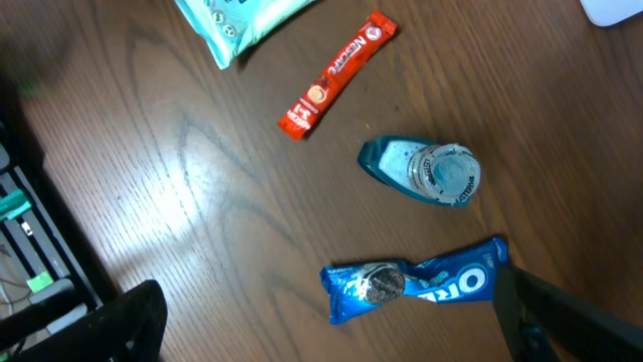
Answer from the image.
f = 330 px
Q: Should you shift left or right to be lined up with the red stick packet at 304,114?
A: left
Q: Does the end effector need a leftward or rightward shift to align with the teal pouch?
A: left
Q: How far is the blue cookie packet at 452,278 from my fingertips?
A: 25.9cm
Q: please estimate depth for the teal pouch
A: 31.0cm
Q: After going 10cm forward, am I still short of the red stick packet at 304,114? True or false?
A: true
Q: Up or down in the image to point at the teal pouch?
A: up
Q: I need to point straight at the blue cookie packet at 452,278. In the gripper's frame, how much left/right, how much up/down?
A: 12.7cm to the right; 14.4cm down
